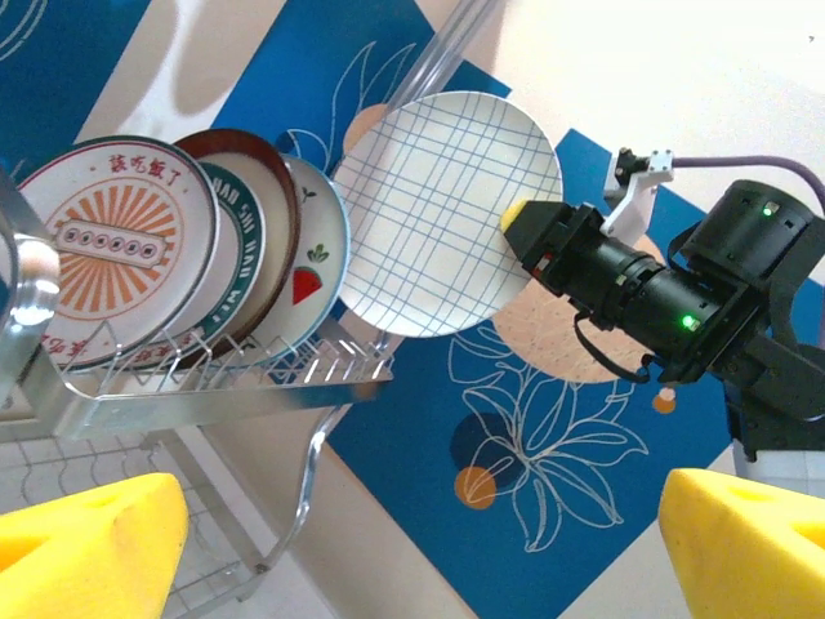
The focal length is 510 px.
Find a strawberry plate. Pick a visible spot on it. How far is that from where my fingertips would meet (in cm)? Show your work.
Where the fingertips would meet: at (421, 497), depth ≈ 9.4 cm
Strawberry plate: at (304, 303), depth ≈ 43.7 cm
Forward = object depth − fingertip depth = 43.7 − 9.4 = 34.3 cm
Right of the fingertips ≈ -9.5 cm
Down from the fingertips ≈ -3.9 cm
Straight-line distance = √(forward² + right² + down²) = √(34.3² + (-9.5)² + (-3.9)²) = 35.8 cm
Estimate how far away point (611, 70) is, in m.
0.698
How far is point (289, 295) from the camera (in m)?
0.444
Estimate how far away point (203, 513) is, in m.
0.666
